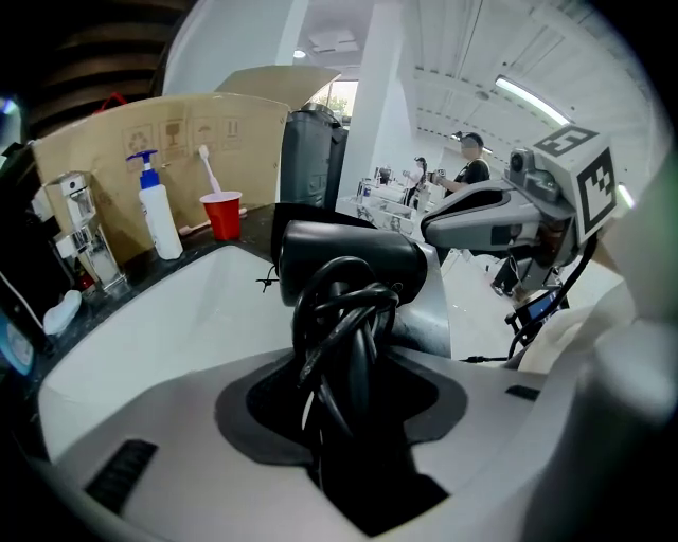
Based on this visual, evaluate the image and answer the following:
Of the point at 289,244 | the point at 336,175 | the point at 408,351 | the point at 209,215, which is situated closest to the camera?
the point at 408,351

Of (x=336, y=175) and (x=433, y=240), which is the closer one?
(x=433, y=240)

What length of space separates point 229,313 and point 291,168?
0.941 m

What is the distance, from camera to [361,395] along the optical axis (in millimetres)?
78

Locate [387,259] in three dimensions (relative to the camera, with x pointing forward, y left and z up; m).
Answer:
(0.124, -0.037, 0.008)

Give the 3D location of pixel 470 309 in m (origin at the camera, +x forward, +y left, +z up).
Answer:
(1.546, -1.521, -0.463)

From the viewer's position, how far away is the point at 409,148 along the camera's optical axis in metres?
4.228

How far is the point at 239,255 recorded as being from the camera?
24.3 cm

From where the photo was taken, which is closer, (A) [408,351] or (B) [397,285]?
(A) [408,351]

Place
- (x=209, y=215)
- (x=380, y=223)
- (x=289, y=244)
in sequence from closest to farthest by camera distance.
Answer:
(x=289, y=244) < (x=209, y=215) < (x=380, y=223)

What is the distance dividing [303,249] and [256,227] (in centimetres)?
27.0

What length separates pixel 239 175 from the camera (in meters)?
0.309

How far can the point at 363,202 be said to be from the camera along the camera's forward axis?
1070mm

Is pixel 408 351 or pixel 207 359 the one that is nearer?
pixel 408 351

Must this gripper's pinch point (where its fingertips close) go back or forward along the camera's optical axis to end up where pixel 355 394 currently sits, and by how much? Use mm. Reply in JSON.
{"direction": "back", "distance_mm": 32}

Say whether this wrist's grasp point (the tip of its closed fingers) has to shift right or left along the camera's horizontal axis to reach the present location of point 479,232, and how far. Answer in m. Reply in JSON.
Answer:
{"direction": "right", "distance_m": 0.106}

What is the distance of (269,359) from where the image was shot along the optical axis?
8.2 cm

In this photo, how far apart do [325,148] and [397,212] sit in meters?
0.696

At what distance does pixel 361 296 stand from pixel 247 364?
7.7 centimetres

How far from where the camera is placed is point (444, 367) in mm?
67

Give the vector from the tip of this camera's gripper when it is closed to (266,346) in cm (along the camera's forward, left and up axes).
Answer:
(3.1, 8.1, -2.2)

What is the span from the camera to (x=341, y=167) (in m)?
1.340

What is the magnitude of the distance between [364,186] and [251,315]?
3.581 ft

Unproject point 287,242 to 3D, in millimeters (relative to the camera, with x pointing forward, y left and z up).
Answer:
(113, 39, 20)

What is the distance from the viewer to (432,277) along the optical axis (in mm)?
266

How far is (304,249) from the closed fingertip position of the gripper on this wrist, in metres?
0.076

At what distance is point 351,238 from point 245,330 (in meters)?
0.144
